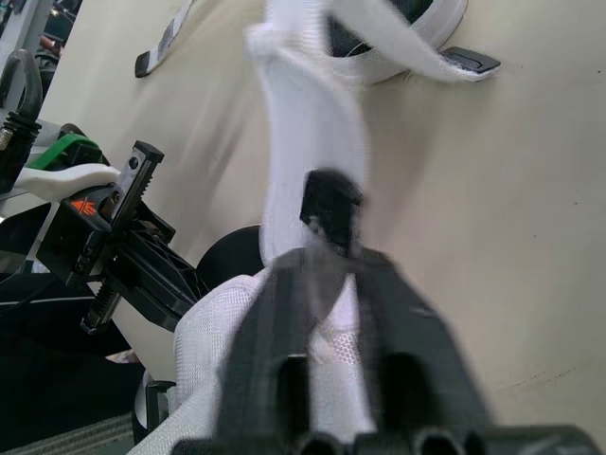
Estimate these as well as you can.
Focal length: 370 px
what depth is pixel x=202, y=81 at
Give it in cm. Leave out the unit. 27.5
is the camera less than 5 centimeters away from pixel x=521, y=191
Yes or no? no
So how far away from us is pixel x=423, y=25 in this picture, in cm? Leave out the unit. 14.3
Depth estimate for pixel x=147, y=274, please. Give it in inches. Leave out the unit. 7.5
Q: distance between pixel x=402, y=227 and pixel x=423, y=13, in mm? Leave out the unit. 83
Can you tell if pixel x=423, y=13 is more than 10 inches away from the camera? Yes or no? no
